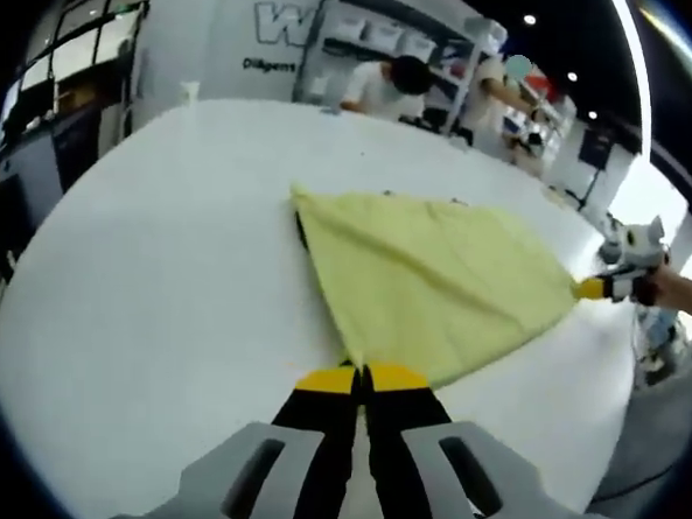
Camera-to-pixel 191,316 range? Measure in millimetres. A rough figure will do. Approximately 128 millimetres
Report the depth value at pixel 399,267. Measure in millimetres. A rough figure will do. Approximately 194 millimetres
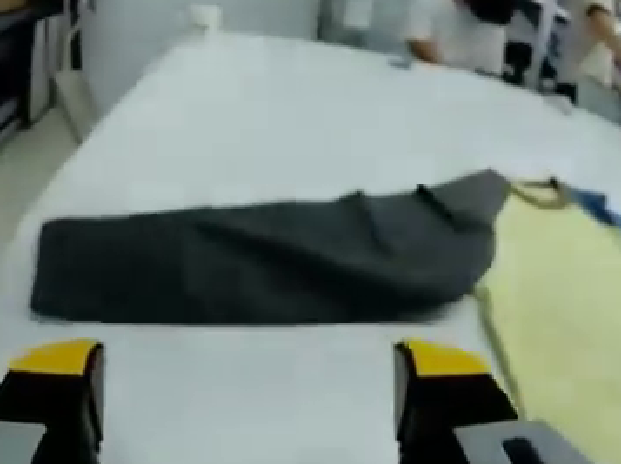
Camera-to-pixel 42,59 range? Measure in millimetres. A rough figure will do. Approximately 1600 millimetres
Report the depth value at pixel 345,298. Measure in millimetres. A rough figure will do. Approximately 228 millimetres
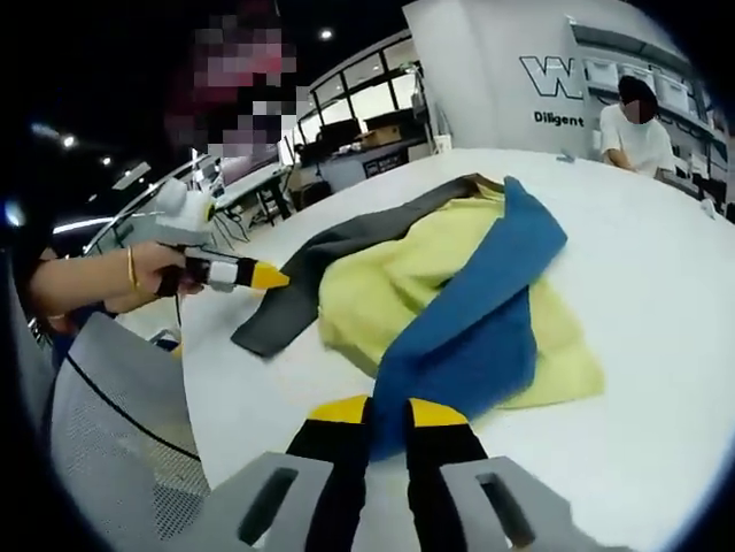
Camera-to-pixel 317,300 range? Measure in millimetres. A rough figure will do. Approximately 247 millimetres
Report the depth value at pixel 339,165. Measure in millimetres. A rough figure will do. Approximately 2169 millimetres
